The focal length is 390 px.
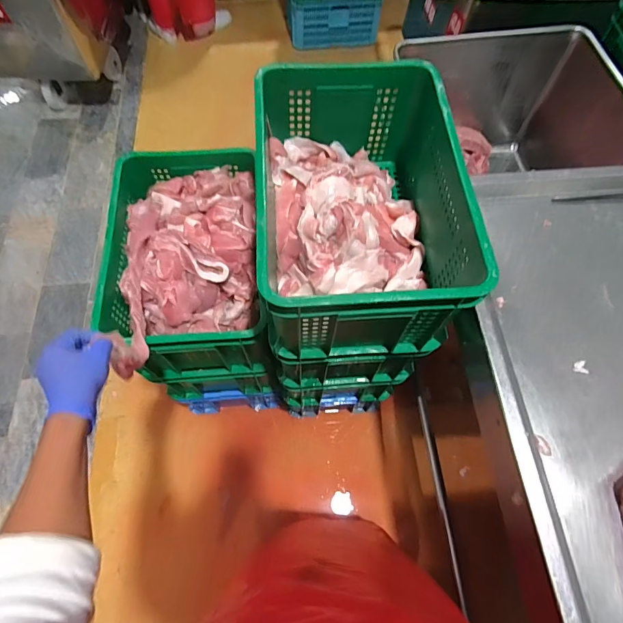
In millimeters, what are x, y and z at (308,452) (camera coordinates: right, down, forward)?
(-11, 498, 1377)

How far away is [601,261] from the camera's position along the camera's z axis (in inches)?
30.38

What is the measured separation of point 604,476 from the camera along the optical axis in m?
0.62

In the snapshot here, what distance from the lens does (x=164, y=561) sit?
121.5 centimetres

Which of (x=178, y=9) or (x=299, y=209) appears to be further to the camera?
(x=178, y=9)

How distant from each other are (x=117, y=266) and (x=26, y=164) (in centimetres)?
139.9

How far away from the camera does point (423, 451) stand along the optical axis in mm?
1365

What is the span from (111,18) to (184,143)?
2.156 feet

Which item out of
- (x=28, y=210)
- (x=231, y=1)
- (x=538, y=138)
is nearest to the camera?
(x=538, y=138)

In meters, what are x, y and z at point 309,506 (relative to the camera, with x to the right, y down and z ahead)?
(-0.006, 0.645, 1.290)

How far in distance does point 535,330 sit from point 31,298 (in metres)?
1.75

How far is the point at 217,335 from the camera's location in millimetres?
789

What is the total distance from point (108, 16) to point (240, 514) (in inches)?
87.31

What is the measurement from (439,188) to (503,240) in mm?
183

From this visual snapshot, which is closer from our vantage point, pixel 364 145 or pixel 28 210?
pixel 364 145

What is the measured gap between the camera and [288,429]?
1400mm

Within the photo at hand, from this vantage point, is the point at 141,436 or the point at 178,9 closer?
the point at 141,436

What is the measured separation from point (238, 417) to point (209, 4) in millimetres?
2098

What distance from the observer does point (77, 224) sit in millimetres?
1720

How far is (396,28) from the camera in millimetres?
2147

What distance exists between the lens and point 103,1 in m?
1.76

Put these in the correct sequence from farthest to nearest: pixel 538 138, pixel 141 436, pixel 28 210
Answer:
pixel 28 210
pixel 538 138
pixel 141 436

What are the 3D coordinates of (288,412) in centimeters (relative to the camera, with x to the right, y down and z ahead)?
(-8.3, 36.3, 140.8)
